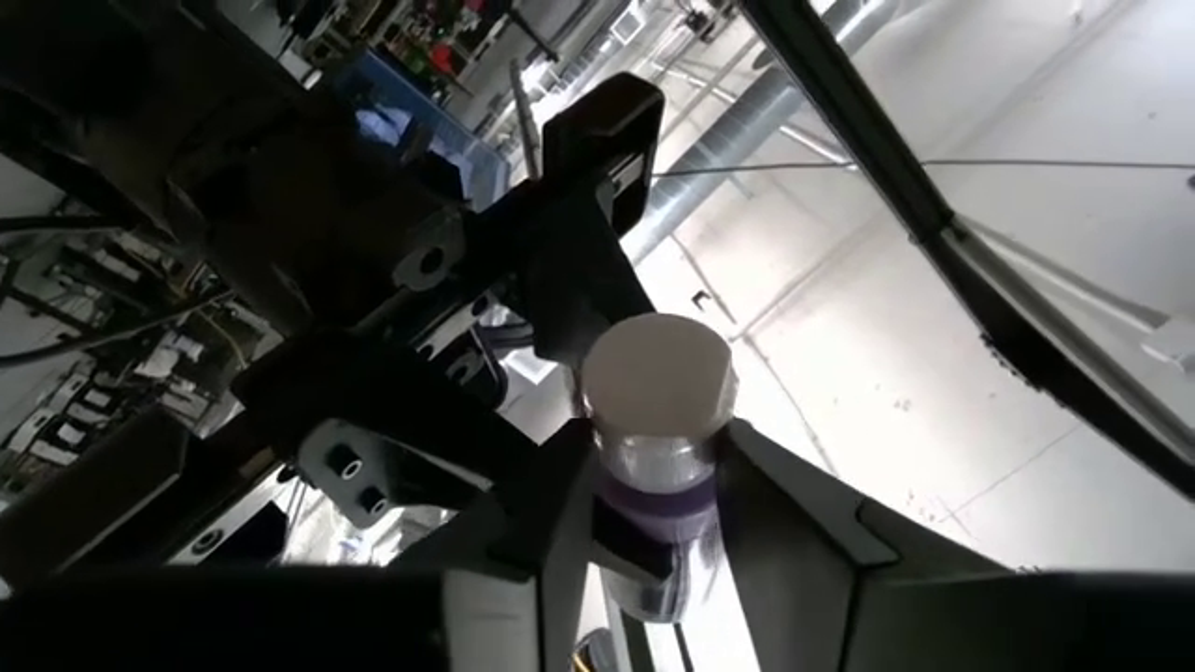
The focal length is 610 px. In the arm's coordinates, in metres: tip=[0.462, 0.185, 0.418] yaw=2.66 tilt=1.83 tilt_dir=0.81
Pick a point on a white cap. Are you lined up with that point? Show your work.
White cap: pixel (658, 381)
Where the gripper would land if it went straight down: (656, 443)
Gap right in the image ≈ 0.009 m
Gap up in the image ≈ -0.002 m
Image right, in the arm's axes = (cos(yaw), sin(yaw)) = (cos(2.66), sin(2.66)) = (-0.886, 0.463)
Image up, in the arm's axes = (-sin(yaw), cos(yaw)) = (-0.463, -0.886)
Move = gap right × image right + gap up × image up = 0.009 × (-0.886, 0.463) + (-0.002) × (-0.463, -0.886) = (-0.007, 0.006) m
Goal = tip + move = (0.462, 0.185) + (-0.007, 0.006) = (0.455, 0.191) m
Length of the move = √((-0.007)² + 0.006²) = 0.009 m
Lined up (within 0.02 m)? 0.009 < 0.02, so yes
